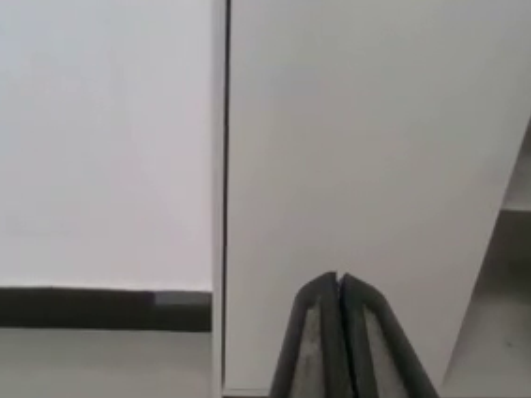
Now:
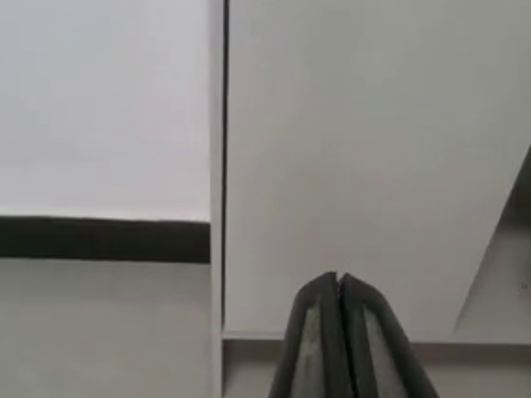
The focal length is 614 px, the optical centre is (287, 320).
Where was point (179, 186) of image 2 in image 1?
[179, 257]
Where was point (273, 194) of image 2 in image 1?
[268, 259]
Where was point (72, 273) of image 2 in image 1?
[79, 340]
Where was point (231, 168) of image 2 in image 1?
[230, 235]
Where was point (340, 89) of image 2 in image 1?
[326, 165]
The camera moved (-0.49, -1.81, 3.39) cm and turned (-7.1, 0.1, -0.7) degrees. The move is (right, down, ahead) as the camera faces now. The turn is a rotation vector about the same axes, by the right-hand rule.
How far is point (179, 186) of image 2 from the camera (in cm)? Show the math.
In image 1: (179, 257)
Lens distortion: small
Corrected for the turn = (179, 257) rotated by (7.1, -0.1, 0.7) degrees = (177, 177)
Shift in y = 177 - 186 = -9 px, too small to triangulate
Depth by eye: about 74.8 cm
